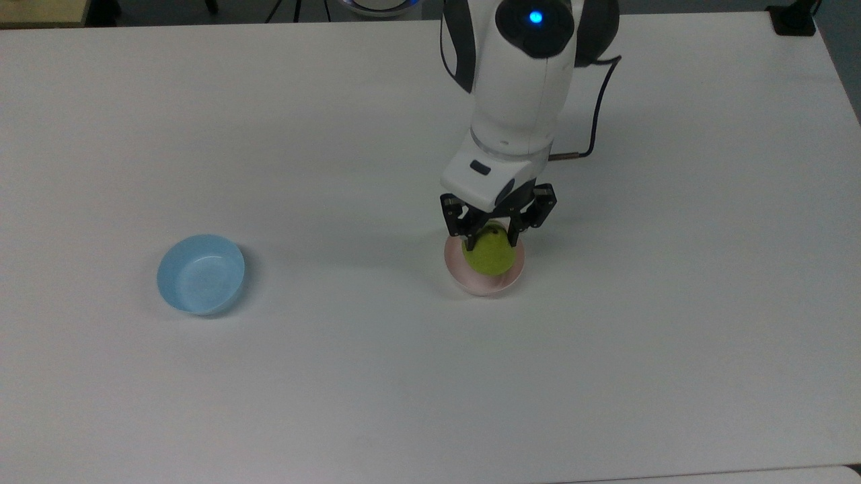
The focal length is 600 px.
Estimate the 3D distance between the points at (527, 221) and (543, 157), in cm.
16.5
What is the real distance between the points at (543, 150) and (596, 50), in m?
0.118
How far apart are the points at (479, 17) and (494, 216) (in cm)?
25.7
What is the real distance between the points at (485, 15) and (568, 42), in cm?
8.0
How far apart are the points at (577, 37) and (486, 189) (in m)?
0.175
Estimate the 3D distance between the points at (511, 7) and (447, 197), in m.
0.264
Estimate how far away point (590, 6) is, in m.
0.583
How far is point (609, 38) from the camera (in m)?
0.613
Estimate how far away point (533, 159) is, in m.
0.603
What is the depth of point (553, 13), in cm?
51.1
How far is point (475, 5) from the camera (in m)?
0.562
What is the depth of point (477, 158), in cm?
60.8
